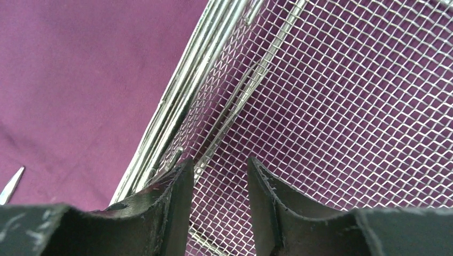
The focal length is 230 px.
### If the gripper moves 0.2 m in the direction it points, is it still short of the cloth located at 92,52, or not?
No.

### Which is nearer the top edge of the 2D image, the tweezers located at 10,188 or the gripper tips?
The gripper tips.

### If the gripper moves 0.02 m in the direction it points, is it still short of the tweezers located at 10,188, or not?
No.

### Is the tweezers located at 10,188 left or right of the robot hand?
Left.

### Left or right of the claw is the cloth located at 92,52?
Left.

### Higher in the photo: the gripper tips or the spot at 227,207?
The gripper tips.

